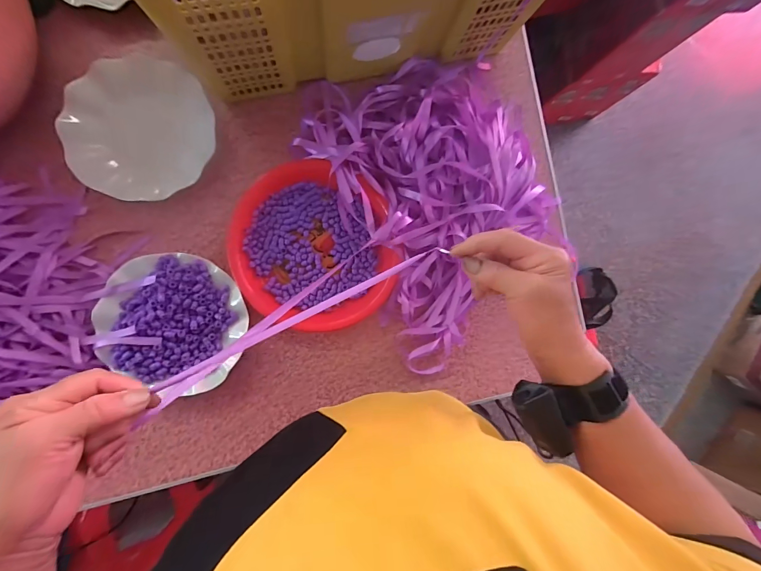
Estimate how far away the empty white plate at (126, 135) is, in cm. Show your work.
Edge pixels: (55, 126), (215, 126)
Real span ≈ 21.2 cm
Span in the image = 215 - 55 = 160 px
Focal length ≈ 350 px
Distance from the camera = focal length * real span / span in the image = 350 * 21.2 / 160 = 46.4 cm
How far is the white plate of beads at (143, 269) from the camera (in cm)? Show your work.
Edge pixels: (91, 320), (249, 320)
Real span ≈ 20.8 cm
Span in the image = 249 - 91 = 158 px
Distance from the camera = focal length * real span / span in the image = 350 * 20.8 / 158 = 46.1 cm
